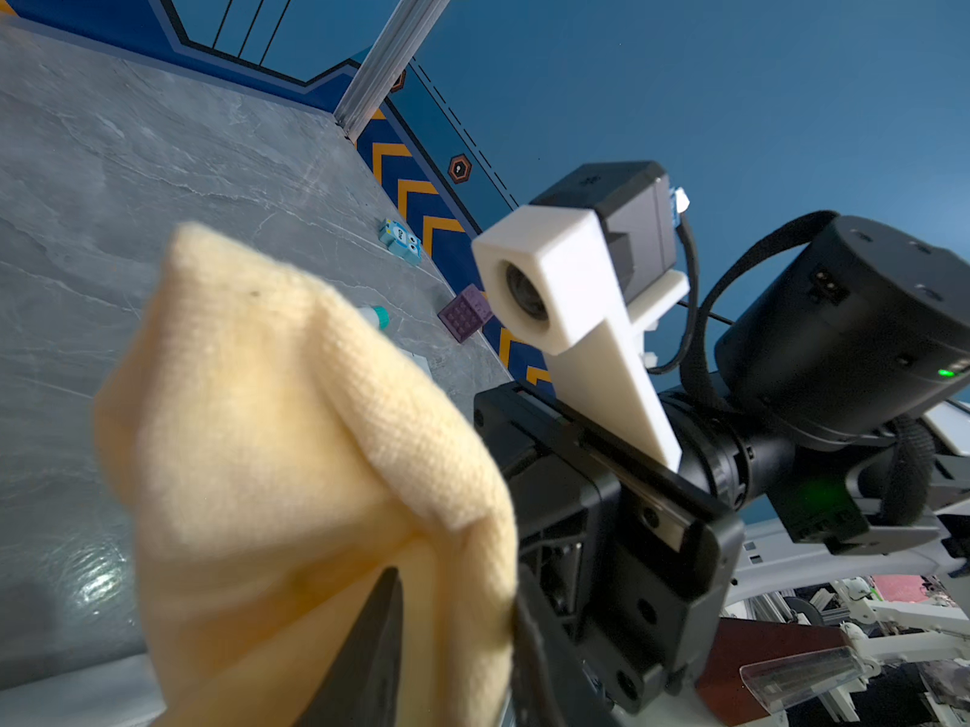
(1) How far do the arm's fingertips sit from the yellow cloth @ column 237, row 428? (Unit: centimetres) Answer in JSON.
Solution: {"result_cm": 5.9}
